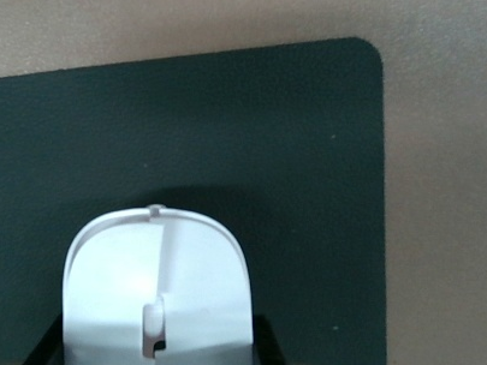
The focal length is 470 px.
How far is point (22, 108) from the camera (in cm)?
16.1
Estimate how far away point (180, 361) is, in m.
0.132
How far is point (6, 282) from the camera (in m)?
0.175
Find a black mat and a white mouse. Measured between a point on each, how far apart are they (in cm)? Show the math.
Black mat: pixel (165, 150), depth ~ 16.5 cm
White mouse: pixel (158, 316), depth ~ 13.0 cm
Difference in the image plane ~ 4.8 cm
Depth difference = 16.5 - 13.0 = 3.5 cm
Straight-line distance = sqrt(difference in the image plane**2 + depth difference**2) = sqrt(4.8**2 + 3.5**2) = 5.9 cm
